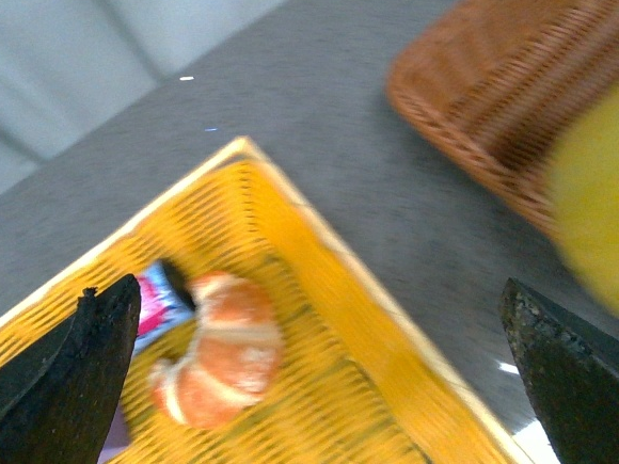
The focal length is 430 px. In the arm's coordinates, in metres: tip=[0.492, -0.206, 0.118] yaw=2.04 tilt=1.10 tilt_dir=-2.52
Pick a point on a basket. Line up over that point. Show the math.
Basket: pixel (364, 392)
Going straight down, the gripper lands at: (380, 404)
Gap right in the picture ~ -0.008 m
Gap up in the picture ~ 0.008 m
Picture right, in the arm's axes = (cos(yaw), sin(yaw)) = (cos(2.04), sin(2.04)) = (-0.452, 0.892)
Picture up, in the arm's axes = (-sin(yaw), cos(yaw)) = (-0.892, -0.452)
Move = gap right * picture right + gap up * picture up = -0.008 * (-0.452, 0.892) + 0.008 * (-0.892, -0.452) = (-0.004, -0.011) m
Goal = tip + move = (0.492, -0.206) + (-0.004, -0.011) = (0.488, -0.217) m
Length of the move = sqrt((-0.004)**2 + (-0.011)**2) = 0.012 m
Lined up before moving (within 0.02 m)? 0.012 < 0.02, so yes
